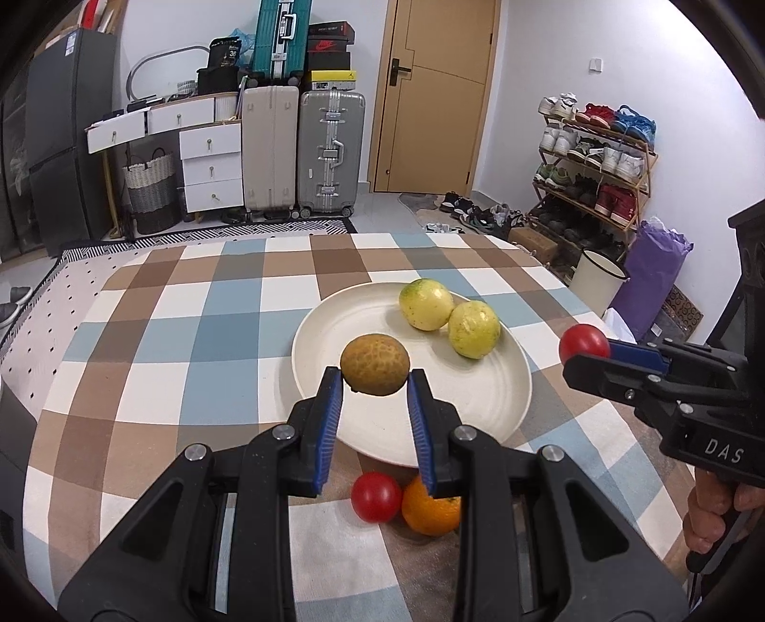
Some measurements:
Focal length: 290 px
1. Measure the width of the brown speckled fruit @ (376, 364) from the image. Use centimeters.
approximately 3.2 cm
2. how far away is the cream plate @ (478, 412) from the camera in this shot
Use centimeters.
approximately 25.6 cm
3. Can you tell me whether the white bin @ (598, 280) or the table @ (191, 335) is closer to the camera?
the table
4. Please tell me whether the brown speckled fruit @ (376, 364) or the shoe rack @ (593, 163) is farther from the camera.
the shoe rack
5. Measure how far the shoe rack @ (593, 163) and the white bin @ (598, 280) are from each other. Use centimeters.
approximately 74.0 cm
